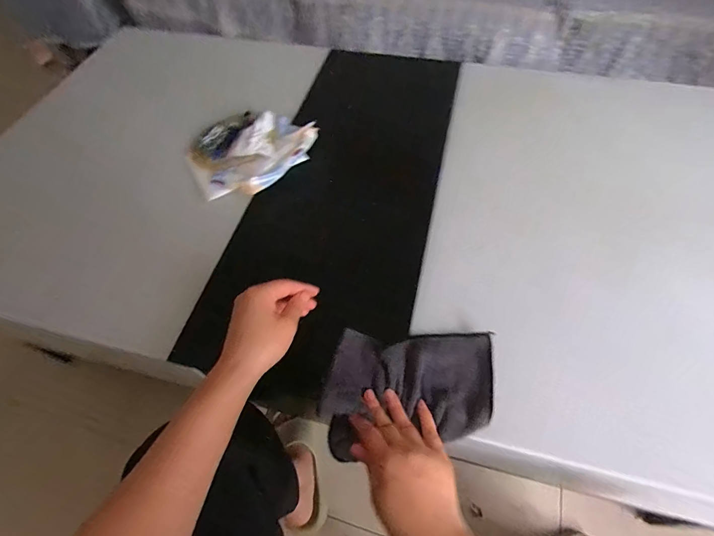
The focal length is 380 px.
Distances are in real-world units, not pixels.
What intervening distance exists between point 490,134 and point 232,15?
860 mm

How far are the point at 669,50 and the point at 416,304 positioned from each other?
0.953 m

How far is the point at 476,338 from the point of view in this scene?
0.452 metres

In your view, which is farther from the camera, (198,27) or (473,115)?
(198,27)

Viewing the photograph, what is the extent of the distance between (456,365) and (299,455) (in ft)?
1.381

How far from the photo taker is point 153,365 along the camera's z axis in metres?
0.498

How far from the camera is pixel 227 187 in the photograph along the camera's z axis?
58.6 centimetres

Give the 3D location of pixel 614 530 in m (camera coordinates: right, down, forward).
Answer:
(0.477, 0.487, 0.705)

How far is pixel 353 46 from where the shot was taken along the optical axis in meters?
1.007

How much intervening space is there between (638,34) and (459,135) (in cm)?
62.1

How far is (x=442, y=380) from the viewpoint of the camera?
0.429m

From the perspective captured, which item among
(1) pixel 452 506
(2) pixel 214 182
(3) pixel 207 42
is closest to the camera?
(1) pixel 452 506

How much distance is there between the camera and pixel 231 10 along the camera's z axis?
1067 mm

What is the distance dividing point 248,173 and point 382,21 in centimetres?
64.6

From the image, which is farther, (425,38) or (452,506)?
(425,38)

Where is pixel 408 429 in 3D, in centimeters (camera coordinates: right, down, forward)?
(5.3, 16.7, 39.3)

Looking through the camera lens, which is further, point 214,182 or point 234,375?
point 214,182

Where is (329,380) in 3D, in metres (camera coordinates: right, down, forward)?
(-0.032, 0.128, 0.435)

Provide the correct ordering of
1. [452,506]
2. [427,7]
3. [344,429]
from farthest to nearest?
[427,7] > [344,429] > [452,506]

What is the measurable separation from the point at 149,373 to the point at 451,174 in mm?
525

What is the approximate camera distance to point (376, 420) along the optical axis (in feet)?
1.307

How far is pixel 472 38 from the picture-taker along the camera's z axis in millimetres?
938

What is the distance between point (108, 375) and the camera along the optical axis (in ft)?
1.493
